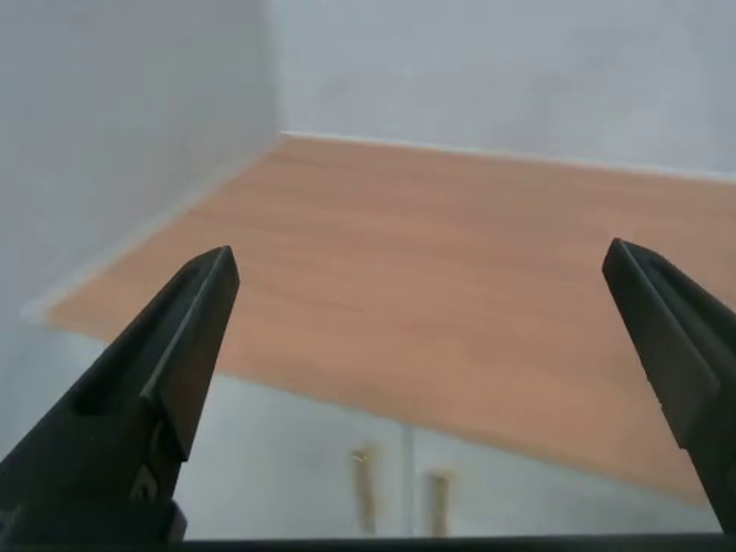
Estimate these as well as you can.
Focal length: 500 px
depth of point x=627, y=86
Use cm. approx. 74.9 cm
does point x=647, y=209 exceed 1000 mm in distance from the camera no
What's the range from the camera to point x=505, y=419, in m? approx. 0.424 m
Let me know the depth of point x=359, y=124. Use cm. approx. 94.4 cm
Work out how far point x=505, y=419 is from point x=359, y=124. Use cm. approx. 67.5 cm
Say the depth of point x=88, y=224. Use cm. approx. 64.5 cm
